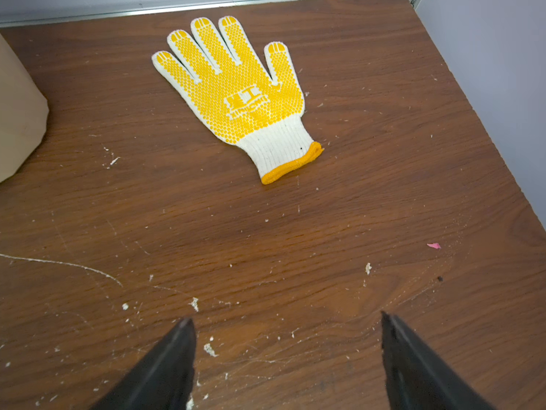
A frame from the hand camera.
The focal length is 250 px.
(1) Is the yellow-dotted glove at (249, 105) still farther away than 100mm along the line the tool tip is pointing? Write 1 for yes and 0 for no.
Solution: 1
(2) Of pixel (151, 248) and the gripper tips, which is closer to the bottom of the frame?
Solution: the gripper tips
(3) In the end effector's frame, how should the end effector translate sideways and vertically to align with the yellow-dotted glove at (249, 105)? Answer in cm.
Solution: left: 3.8 / up: 4.5
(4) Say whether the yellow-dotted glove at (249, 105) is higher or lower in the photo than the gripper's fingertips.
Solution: higher
